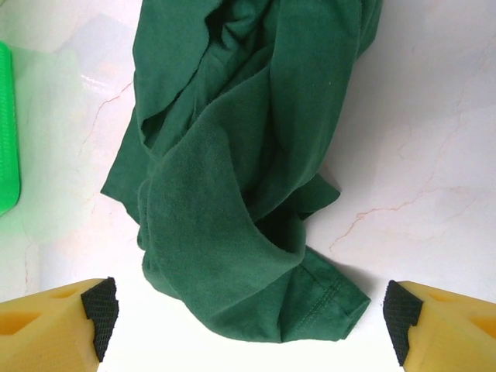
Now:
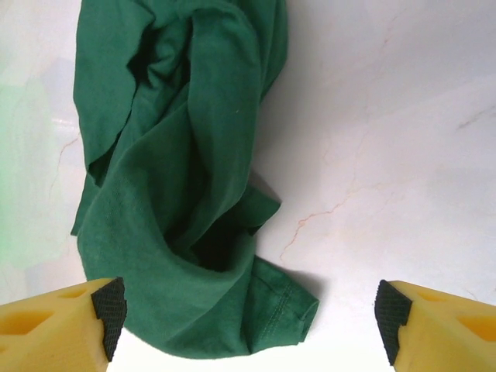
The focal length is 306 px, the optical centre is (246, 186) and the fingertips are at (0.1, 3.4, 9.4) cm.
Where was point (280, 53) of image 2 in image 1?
[371, 30]
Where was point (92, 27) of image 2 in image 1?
out of view
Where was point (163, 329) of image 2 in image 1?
[214, 304]
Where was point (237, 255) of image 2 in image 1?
[297, 238]
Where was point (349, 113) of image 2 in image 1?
[437, 106]
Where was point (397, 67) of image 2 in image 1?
out of view
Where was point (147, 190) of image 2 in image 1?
[229, 151]
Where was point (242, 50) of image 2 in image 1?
[343, 17]
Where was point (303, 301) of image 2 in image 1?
[354, 298]
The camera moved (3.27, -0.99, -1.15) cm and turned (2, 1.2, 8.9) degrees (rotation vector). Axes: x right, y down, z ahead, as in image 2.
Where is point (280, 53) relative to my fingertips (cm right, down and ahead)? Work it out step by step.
In image 1: (371, 30)
Lens distortion: small
Without the rotation = (371, 30) rotated by (-2, -1.2, -8.9) degrees = (337, 28)
Shift in x = 337 - 280 = 57 px
Pixels from centre = 337 - 246 = 91 px
Depth = (focal length × move right - pixels from centre × move ahead) / shift = (306 × 3.27 - 91 × (-1.15)) / 57 = (1000.62 - (-104.65)) / 57 = 1105.27 / 57 = 19.4 cm
Right of the camera = (x - centre x) × depth / focal length = (280 - 246) × 19.4 / 306 = 2.2 cm
Down from the camera = (y - centre y) × depth / focal length = (53 - 186) × 19.4 / 306 = -8.4 cm
Offset = (right, down, depth) - fingertips = (2.2, -8.4, 19.4) - (0.1, 3.4, 9.4) = (2.1, -11.8, 10.0) cm
Between the fingers? no
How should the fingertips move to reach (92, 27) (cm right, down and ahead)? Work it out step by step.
In image 1: out of view, so can't triangulate
Depth ≈ 21.5 cm
Right of the camera ≈ -11.0 cm
Down from the camera ≈ -11.3 cm
Offset = (right, down, depth) - fingertips = (-11.0, -11.3, 21.5) - (0.1, 3.4, 9.4) = (-11.1, -14.7, 12.1) cm
Between the fingers? no
